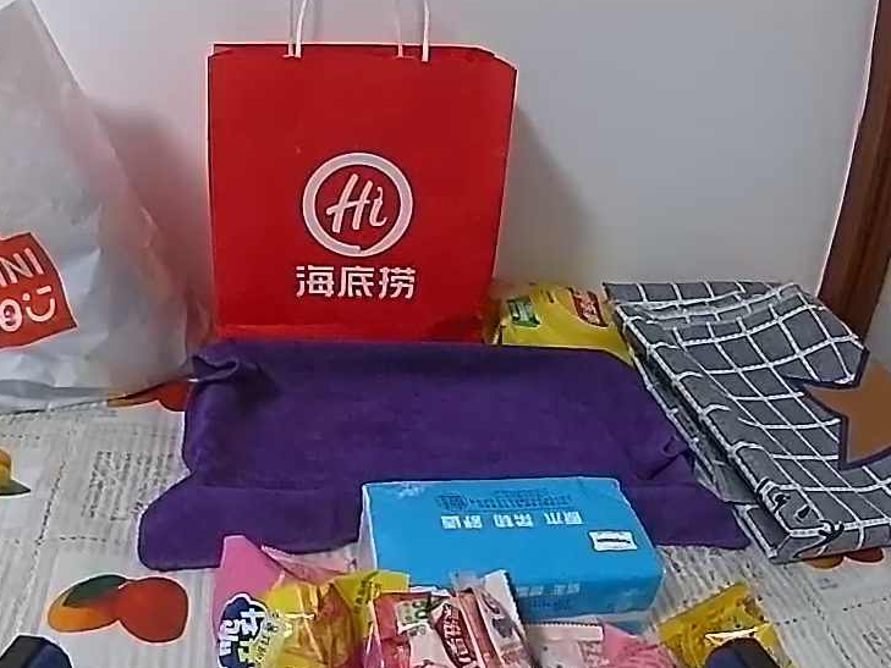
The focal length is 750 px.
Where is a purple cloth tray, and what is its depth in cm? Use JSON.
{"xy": [428, 425], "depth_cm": 57.7}
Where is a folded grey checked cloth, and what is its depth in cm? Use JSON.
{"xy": [795, 413], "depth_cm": 58.5}
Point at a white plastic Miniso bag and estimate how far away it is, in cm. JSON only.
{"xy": [0, 230], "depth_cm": 47.0}
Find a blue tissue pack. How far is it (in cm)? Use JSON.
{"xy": [507, 547], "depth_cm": 38.2}
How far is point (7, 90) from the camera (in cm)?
40.7
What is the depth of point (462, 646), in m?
0.330
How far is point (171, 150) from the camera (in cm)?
61.0
